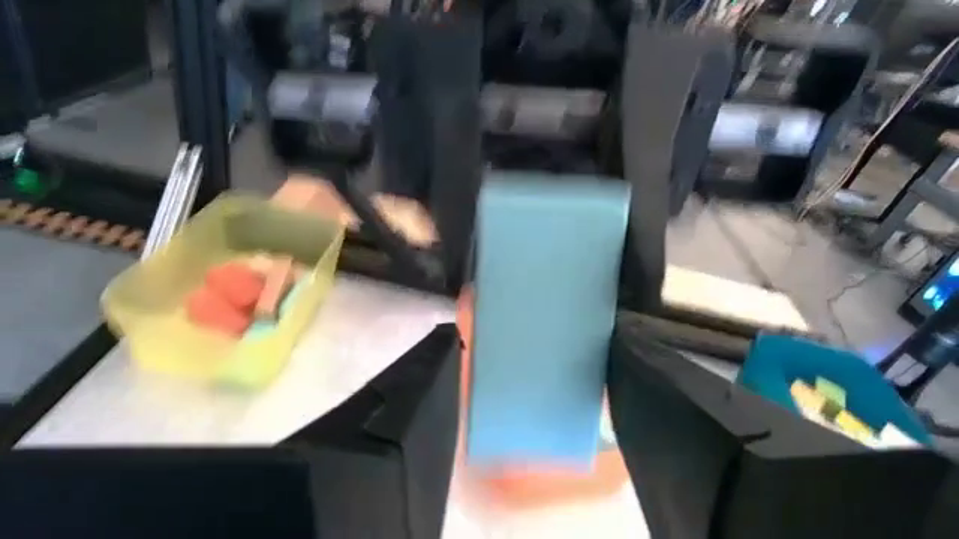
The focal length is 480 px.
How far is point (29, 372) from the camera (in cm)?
34.2
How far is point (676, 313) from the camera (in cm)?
56.9
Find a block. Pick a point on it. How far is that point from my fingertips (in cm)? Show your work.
Where the fingertips would meet: pixel (529, 352), depth ≈ 10.9 cm
Block: pixel (550, 217), depth ≈ 9.1 cm
Ahead = object depth - fingertip depth = 9.1 - 10.9 = -1.8 cm
Right of the fingertips ≈ 0.2 cm
Down from the fingertips ≈ -2.8 cm
Straight-line distance = √(ahead² + right² + down²) = √((-1.8)² + 0.2² + (-2.8)²) = 3.3 cm
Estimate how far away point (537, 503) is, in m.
0.351
